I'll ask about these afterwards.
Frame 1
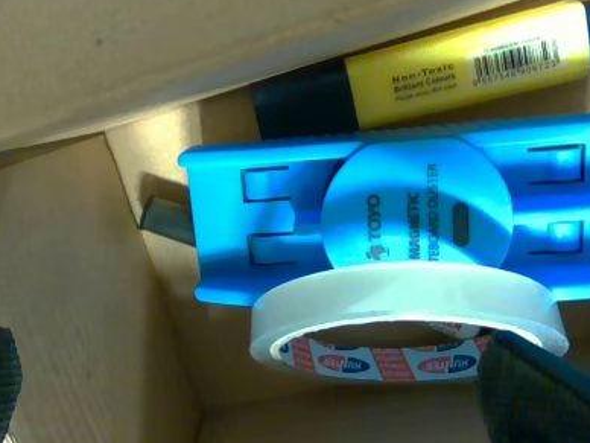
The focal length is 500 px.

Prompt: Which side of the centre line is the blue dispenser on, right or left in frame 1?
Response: Right

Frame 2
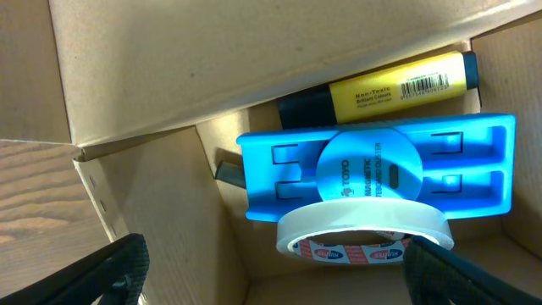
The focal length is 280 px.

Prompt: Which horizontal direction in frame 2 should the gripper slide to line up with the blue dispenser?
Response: Right

